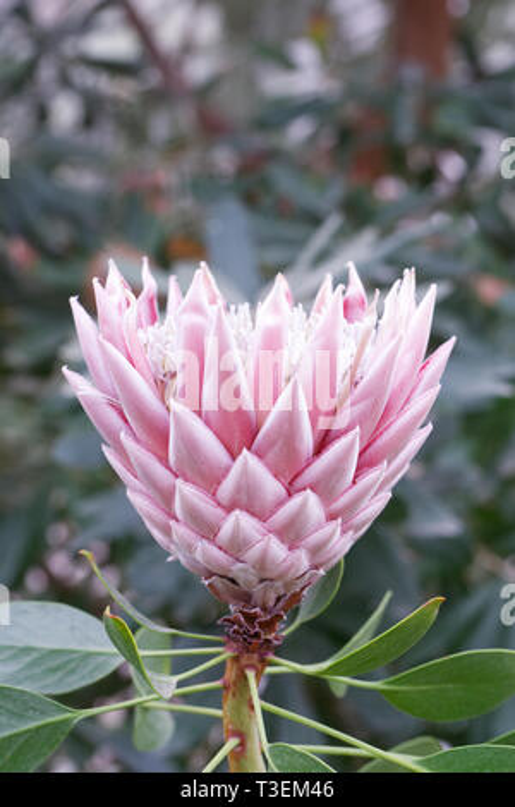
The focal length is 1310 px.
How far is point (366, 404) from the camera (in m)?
0.50
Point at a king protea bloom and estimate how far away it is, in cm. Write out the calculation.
Location: (260, 421)
Edges: (84, 407), (428, 428)
Span in pixels = sqrt((428 - 84)^2 + (428 - 407)^2) = 345 px
Real span ≈ 13.2 cm
Depth = focal length * real span / span in pixels = 1310 * 13.2 / 345 = 50.1 cm
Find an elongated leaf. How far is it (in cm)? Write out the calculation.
Location: (134, 610)
Edges: (79, 553), (222, 641)
Span in pixels = sqrt((222 - 79)^2 + (641 - 553)^2) = 168 px
Real span ≈ 6.6 cm
Depth = focal length * real span / span in pixels = 1310 * 6.6 / 168 = 51.5 cm
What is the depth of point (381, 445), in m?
0.52
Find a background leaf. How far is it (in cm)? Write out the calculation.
Location: (404, 749)
Edges: (359, 771), (438, 740)
Span in pixels = sqrt((438 - 359)^2 + (771 - 740)^2) = 85 px
Real span ≈ 3.7 cm
Depth = focal length * real span / span in pixels = 1310 * 3.7 / 85 = 57.0 cm
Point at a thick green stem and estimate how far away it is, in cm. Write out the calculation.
Location: (242, 715)
Edges: (239, 656), (244, 771)
Span in pixels = sqrt((244 - 239)^2 + (771 - 656)^2) = 115 px
Real span ≈ 4.6 cm
Depth = focal length * real span / span in pixels = 1310 * 4.6 / 115 = 52.4 cm
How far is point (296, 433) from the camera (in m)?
0.49
